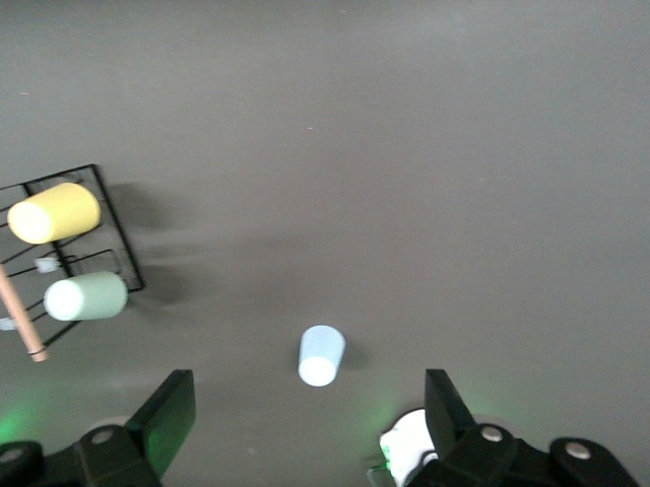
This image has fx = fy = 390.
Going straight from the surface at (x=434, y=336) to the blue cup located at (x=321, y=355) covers 20.6 centimetres.
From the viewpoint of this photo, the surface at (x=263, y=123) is 58.4 centimetres away.
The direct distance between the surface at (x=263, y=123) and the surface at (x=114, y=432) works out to 53.2 centimetres.
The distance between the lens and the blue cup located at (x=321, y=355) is 62.4 centimetres.
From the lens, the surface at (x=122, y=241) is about 67.2 centimetres away.
